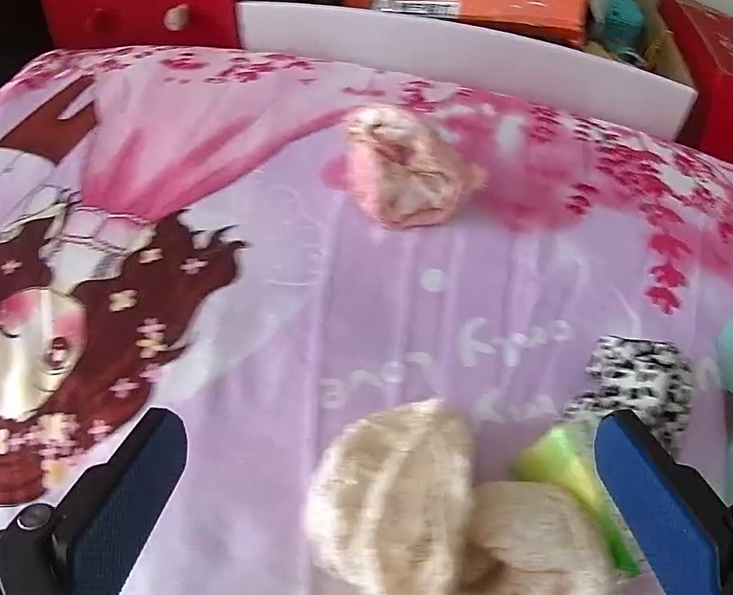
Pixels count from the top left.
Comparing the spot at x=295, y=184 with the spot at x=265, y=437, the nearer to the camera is the spot at x=265, y=437.
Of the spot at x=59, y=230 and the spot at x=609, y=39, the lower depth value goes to the spot at x=59, y=230.
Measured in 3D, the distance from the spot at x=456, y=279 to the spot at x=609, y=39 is 42 centimetres.
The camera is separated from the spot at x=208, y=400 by 21 centimetres.
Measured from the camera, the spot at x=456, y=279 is 25 centimetres away.
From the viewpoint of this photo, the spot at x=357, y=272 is 25 centimetres away.
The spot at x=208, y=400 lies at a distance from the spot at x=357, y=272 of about 10 centimetres.
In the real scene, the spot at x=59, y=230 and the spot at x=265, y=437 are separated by 19 centimetres, point to point.
